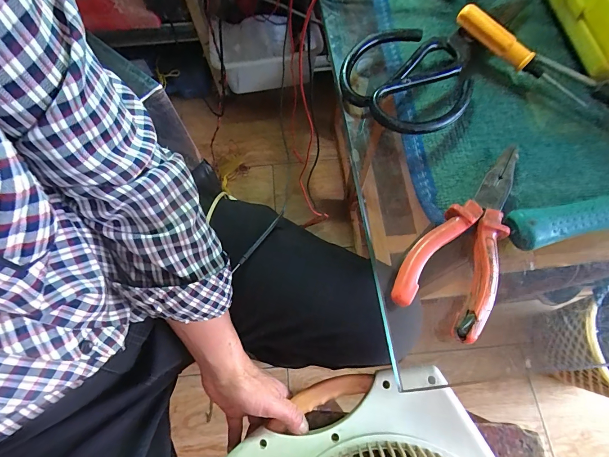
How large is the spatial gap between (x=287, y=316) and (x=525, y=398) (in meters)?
0.715

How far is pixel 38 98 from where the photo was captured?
0.620 ft

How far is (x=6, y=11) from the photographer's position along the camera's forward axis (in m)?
0.161

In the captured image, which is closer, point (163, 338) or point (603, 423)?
point (163, 338)

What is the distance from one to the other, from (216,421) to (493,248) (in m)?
0.732

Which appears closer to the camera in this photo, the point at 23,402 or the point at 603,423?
the point at 23,402

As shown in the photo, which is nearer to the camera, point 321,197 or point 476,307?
point 476,307

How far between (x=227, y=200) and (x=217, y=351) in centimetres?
18.5

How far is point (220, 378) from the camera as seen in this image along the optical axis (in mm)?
361

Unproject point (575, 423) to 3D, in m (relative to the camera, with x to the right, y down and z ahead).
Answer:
(0.605, 0.437, 0.708)

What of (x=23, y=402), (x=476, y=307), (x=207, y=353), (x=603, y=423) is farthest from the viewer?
(x=603, y=423)

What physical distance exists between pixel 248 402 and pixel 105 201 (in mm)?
258

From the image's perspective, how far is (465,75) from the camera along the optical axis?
245 millimetres

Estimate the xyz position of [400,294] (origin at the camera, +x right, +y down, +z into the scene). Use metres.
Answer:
(0.055, 0.038, 0.181)

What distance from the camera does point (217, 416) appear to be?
706 millimetres

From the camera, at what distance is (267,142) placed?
877mm

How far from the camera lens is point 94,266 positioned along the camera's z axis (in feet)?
0.869

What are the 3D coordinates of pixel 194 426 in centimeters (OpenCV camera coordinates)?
(-24.4, 43.8, 70.0)

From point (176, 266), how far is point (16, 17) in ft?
0.666

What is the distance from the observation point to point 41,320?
0.756ft

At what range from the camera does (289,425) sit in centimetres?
37.0

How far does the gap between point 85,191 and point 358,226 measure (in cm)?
61.7

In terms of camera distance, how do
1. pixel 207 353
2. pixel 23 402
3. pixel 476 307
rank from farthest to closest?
pixel 207 353 > pixel 23 402 > pixel 476 307
